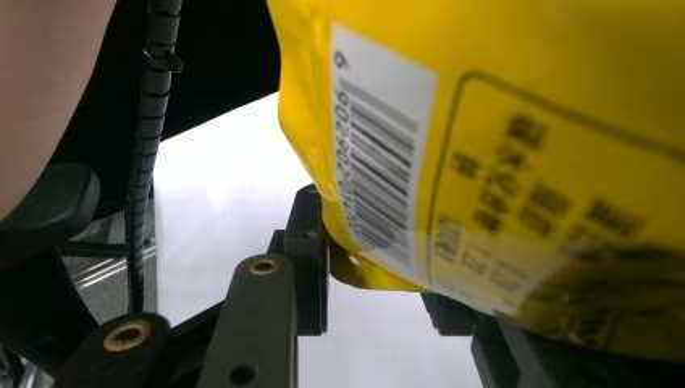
**Give the pixel coordinates of the bag.**
(485,162)

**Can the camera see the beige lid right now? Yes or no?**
No.

